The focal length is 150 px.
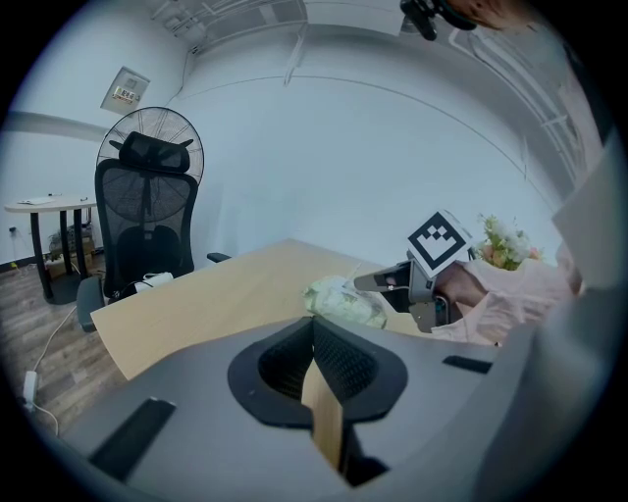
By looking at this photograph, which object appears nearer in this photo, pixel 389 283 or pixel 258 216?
pixel 389 283

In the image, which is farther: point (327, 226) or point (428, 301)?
point (327, 226)

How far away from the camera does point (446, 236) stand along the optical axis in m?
0.135

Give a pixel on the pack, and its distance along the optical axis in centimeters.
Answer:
[343, 300], 26.5 centimeters

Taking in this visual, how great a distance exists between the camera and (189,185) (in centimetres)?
64.1

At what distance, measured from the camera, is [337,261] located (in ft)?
2.500

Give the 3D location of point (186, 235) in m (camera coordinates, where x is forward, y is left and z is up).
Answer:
(0.660, 0.680, 0.065)

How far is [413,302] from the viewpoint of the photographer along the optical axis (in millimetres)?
166

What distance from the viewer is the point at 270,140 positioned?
96.7 centimetres

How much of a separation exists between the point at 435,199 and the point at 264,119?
4.768 feet

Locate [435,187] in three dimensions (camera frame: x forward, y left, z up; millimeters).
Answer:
(844, -885, 435)

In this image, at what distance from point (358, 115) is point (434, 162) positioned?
2.146 feet

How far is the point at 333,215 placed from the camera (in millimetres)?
985

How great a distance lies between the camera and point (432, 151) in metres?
0.801

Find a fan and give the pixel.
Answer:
[151, 136]

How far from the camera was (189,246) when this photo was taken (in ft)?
2.219

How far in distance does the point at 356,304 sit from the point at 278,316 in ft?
0.479

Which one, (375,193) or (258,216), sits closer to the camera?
(375,193)

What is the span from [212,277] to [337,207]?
2.811 feet
